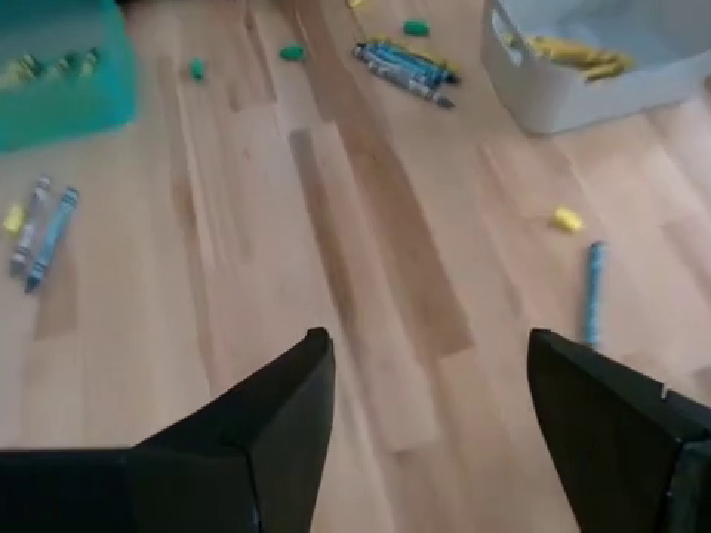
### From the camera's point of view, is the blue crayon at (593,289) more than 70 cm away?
Nope.

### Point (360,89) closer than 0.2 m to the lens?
Nope.

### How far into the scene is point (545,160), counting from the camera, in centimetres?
39.7 cm.

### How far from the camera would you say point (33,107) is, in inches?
16.0 in.

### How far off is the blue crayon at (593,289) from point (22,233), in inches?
17.5 in.

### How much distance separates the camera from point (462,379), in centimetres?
32.4 cm.

